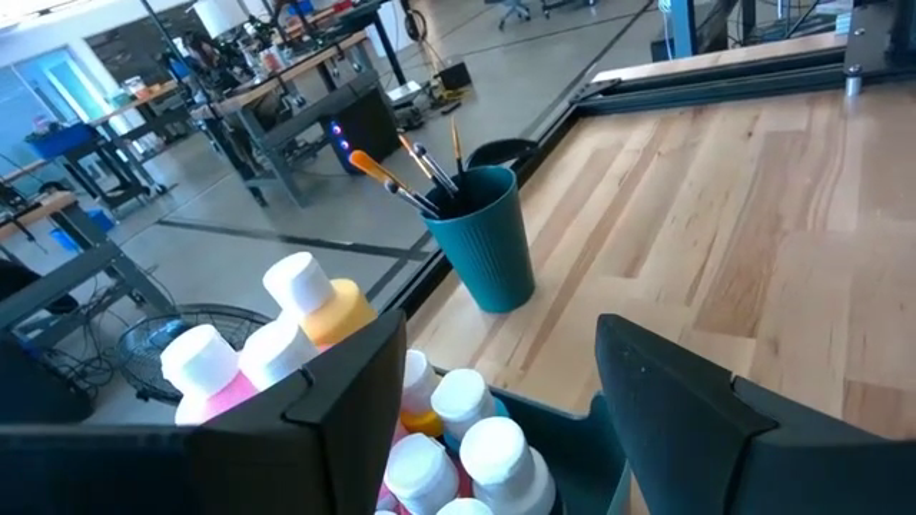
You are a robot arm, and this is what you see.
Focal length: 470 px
The horizontal direction the white-capped small paint bottle at 504,465 must move in the image to reach the pink bottle at 198,358 is left.
To place the pink bottle at 198,358 at the teal cup, the robot would have to move it horizontally to the right in the image.
For the white-capped small paint bottle at 504,465 versus the pink bottle at 198,358 in the camera frame, the vertical direction is down.
Camera depth of the teal cup relative to the white-capped small paint bottle at 504,465: farther.
depth from camera, the pink bottle at 198,358 vs the teal cup: closer
In this shot, the vertical image direction of the teal cup with respect to the pink bottle at 198,358 is up.
